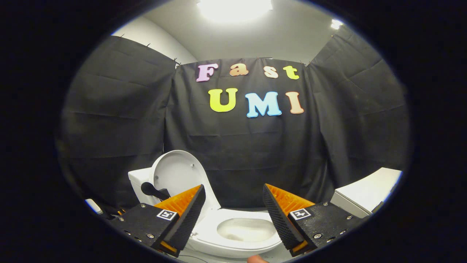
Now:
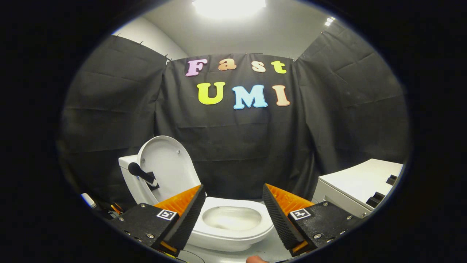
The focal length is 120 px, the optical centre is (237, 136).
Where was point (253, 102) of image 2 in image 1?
[267, 110]
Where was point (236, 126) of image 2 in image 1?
[249, 135]
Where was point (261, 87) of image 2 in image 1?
[274, 93]
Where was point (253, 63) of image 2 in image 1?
[265, 68]
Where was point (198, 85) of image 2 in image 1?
[210, 91]
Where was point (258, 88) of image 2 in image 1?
[271, 95]
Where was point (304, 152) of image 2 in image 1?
[318, 161]
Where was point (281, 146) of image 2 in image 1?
[294, 155]
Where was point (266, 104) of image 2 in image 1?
[280, 112]
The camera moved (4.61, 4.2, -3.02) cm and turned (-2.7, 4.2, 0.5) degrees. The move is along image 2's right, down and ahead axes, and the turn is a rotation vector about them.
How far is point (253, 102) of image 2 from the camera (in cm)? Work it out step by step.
Same point in image 1: (267, 110)
Lens distortion: too large to triangulate
Depth ~ 119.6 cm
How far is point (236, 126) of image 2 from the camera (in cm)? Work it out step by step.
Same point in image 1: (249, 135)
Lens distortion: small
Without the rotation = (249, 135) rotated by (2.7, -4.2, -0.5) degrees = (240, 129)
Parallax in x = 240 - 236 = 4 px, too small to triangulate
Depth ~ 115.8 cm
